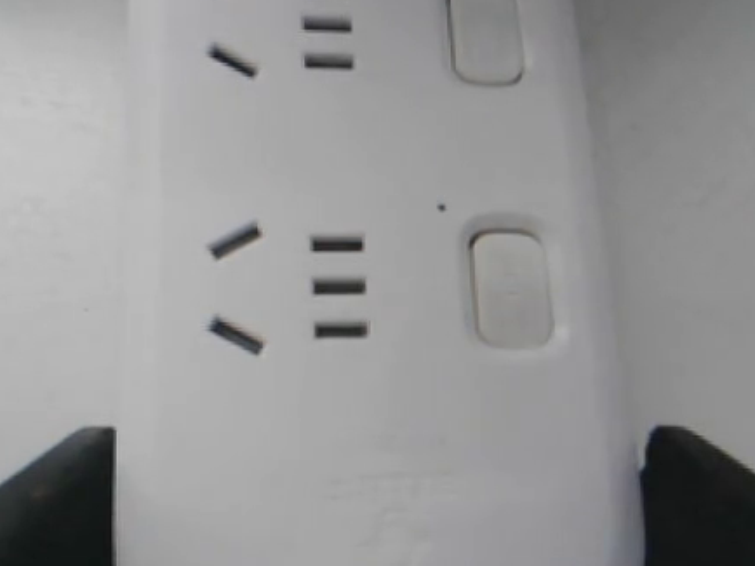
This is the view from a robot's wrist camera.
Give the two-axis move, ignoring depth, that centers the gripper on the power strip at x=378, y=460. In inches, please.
0.1 inches to the left, then 0.4 inches up.
